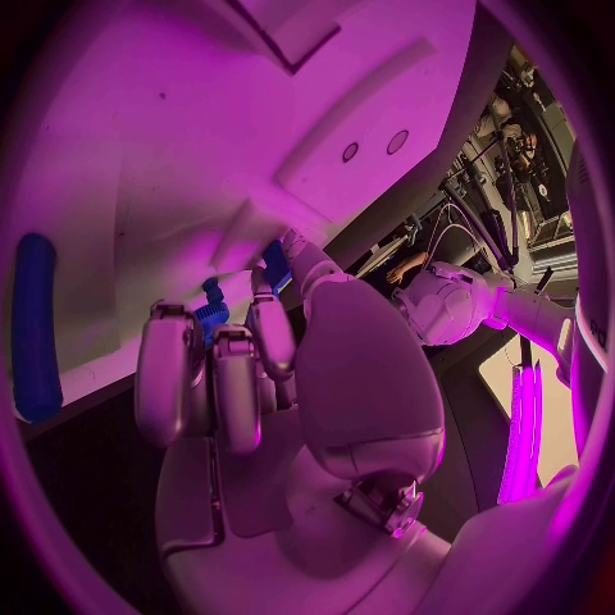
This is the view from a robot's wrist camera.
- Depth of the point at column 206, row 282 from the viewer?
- Around 12.4 centimetres.
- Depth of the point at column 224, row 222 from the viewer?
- Around 8.9 centimetres.
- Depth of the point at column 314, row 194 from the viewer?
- Around 10.8 centimetres.
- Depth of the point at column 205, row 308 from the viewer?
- Around 15.3 centimetres.
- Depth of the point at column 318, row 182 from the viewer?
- Around 9.9 centimetres.
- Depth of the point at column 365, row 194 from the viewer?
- Around 15.7 centimetres.
